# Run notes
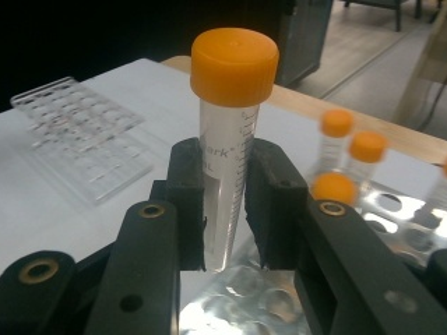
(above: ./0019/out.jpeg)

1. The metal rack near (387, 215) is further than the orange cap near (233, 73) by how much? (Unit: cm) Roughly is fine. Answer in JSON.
{"estimate_cm": 15}
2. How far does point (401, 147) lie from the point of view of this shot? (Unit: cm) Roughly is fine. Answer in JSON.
{"estimate_cm": 44}
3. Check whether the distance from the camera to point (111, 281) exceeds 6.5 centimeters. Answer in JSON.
{"estimate": false}
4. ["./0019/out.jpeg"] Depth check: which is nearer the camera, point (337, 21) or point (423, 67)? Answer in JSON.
{"estimate": "point (423, 67)"}
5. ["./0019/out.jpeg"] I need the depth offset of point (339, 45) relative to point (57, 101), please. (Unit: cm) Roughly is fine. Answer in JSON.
{"estimate_cm": 235}
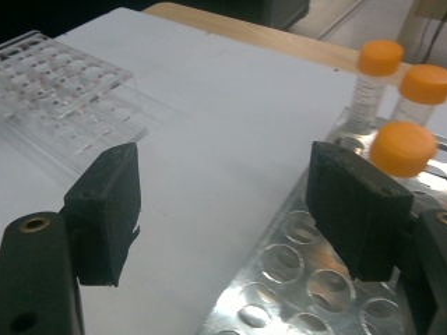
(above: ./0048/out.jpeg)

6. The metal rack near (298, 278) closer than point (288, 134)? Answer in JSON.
{"estimate": true}
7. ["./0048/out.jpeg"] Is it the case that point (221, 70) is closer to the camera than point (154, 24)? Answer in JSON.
{"estimate": true}
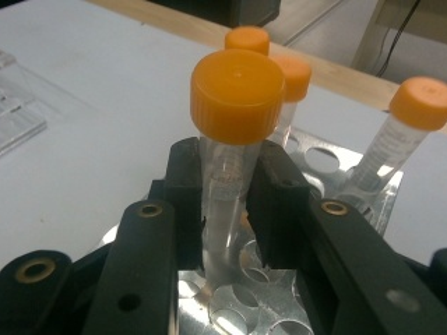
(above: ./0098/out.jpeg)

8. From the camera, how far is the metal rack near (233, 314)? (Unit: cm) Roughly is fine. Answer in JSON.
{"estimate_cm": 11}
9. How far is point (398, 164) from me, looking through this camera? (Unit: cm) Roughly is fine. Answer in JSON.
{"estimate_cm": 14}
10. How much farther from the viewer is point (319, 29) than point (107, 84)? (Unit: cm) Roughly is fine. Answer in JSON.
{"estimate_cm": 175}
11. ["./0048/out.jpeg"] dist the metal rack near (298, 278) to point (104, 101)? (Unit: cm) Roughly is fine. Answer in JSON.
{"estimate_cm": 26}
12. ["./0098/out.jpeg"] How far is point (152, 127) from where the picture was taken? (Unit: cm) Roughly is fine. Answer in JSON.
{"estimate_cm": 28}
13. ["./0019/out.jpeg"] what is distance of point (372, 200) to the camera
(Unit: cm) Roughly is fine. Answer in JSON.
{"estimate_cm": 23}
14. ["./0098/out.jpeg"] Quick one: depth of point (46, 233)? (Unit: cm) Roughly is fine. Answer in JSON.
{"estimate_cm": 20}
